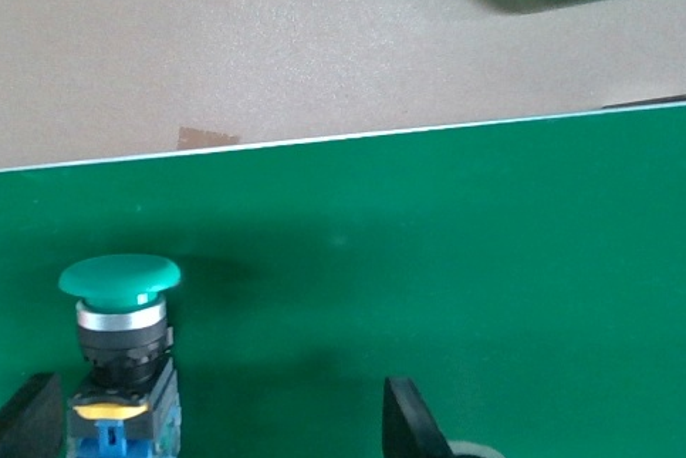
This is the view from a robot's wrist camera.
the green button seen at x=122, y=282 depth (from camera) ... 17.2 centimeters
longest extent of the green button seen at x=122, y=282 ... 3.8 centimeters
